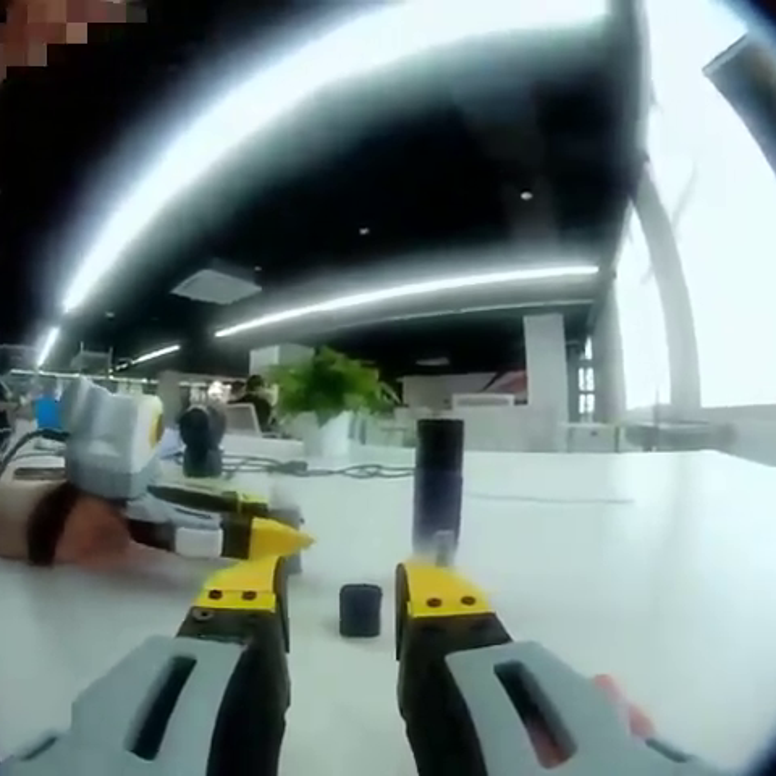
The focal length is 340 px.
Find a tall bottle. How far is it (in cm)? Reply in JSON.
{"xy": [438, 482], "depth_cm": 21.8}
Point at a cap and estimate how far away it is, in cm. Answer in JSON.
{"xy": [361, 608], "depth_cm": 16.5}
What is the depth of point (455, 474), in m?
0.22
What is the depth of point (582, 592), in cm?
17.4
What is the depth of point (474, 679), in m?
0.05
